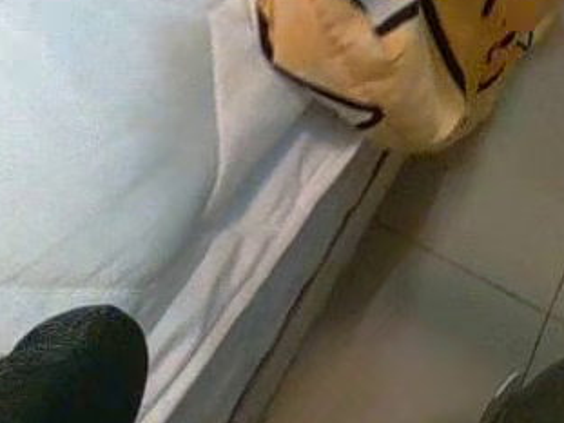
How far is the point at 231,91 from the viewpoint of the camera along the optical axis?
255mm

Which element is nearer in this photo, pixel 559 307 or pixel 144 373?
pixel 144 373

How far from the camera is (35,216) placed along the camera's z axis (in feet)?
0.715

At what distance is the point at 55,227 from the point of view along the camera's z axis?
220 mm

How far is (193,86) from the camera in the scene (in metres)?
0.249

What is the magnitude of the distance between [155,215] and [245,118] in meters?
0.048

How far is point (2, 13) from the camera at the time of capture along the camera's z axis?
23.3cm

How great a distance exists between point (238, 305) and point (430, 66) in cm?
13.2

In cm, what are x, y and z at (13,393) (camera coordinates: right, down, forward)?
(-2.7, 1.8, 7.4)

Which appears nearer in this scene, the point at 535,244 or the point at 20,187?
the point at 20,187

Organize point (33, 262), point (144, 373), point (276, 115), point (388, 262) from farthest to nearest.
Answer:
point (388, 262) > point (276, 115) > point (33, 262) > point (144, 373)

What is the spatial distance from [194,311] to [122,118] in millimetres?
79

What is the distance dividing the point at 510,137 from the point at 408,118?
0.702 meters

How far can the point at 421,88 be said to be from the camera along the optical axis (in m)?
0.315

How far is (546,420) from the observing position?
1.368 feet

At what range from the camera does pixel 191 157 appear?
0.250m

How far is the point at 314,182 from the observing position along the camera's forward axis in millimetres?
315

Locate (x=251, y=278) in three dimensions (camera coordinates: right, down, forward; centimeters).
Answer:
(-1.2, 2.8, 30.1)

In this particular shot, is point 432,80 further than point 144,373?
Yes

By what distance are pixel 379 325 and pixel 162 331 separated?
60.8 centimetres

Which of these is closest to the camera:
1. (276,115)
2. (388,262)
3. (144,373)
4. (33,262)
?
(144,373)

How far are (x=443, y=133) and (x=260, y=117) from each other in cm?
11.6

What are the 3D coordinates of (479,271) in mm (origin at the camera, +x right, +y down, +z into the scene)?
(240, 73, 888)
